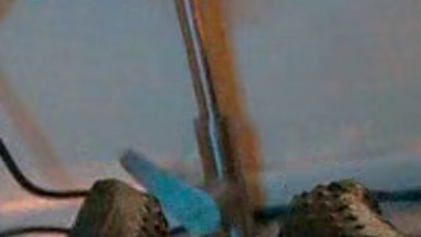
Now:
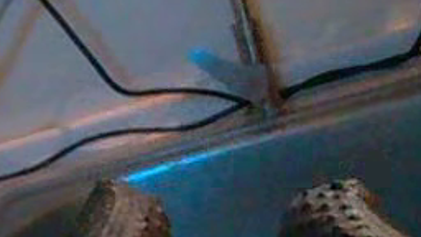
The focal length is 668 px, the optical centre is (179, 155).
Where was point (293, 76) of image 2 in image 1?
[279, 194]
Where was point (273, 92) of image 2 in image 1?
[244, 216]
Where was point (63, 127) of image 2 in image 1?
out of view
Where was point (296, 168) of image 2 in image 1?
out of view
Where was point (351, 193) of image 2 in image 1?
on the gripper
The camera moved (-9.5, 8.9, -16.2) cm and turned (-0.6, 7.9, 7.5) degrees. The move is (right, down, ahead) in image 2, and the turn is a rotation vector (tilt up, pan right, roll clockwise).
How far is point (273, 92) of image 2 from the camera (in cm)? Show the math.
In image 1: (244, 216)
Lens distortion: small
Without the rotation = (244, 216) rotated by (0.6, -7.9, -7.5) degrees = (159, 206)
Shift in x = 159 - 273 = -114 px
Pixels from centre = 159 - 179 = -20 px
Depth = (focal length · move right - pixels from centre · move ahead) / shift = (668 · (-9.5) - (-20) · (-16.2)) / (-114) = (-6346 - 324) / (-114) = -6670 / (-114) = 58.5 cm
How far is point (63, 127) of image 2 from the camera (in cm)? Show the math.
In image 1: out of view, so can't triangulate
Depth by eye ≈ 65.4 cm
